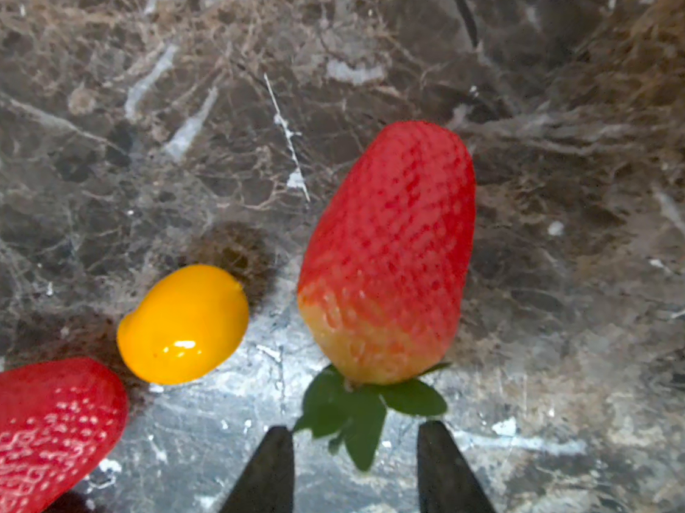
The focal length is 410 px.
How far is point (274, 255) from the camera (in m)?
0.122
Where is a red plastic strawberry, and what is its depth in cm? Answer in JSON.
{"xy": [18, 437], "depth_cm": 11.1}
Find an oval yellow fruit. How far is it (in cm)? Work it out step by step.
Location: (184, 330)
Edge pixels: (137, 375), (234, 278)
Span in pixels = √((234 - 137)² + (375 - 278)²) = 137 px
True span ≈ 3.6 cm
Distance = focal length × true span / span in pixels = 410 × 3.6 / 137 = 10.8 cm
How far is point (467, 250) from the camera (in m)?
0.097
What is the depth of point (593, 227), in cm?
11.3
